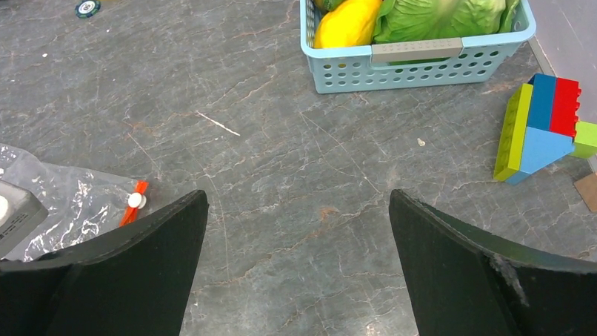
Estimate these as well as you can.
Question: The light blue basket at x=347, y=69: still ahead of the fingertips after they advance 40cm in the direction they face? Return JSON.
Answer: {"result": false}

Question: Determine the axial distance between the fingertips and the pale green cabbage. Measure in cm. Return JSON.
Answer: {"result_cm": 20.6}

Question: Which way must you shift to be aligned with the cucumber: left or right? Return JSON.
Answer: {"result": "right"}

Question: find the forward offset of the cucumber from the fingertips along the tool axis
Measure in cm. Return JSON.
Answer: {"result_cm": 27.6}

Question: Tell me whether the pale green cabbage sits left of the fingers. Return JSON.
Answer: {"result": false}

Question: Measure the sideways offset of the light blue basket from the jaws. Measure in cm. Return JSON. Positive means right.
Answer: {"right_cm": 4.9}

